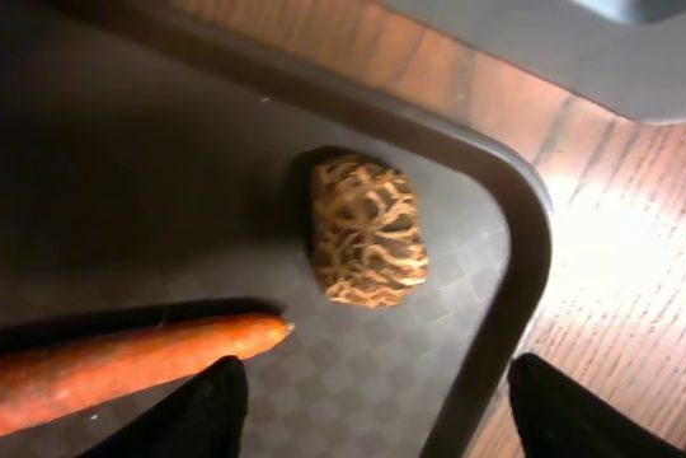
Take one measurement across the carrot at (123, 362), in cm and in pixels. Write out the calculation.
Real size ≈ 2.2 cm
Endpoints: (115, 334), (133, 392)
Size in the image = √((133 − 115)² + (392 − 334)²) = 61 px
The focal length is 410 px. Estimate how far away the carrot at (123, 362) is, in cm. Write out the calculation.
Depth = focal length × real size ÷ size in the image = 410 × 2.2 ÷ 61 = 14.8 cm
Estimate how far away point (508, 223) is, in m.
0.17
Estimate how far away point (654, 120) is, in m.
0.15
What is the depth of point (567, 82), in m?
0.15
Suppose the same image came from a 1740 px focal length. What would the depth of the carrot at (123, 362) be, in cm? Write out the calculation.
Depth = focal length × real size ÷ size in the image = 1740 × 2.2 ÷ 61 = 62.8 cm
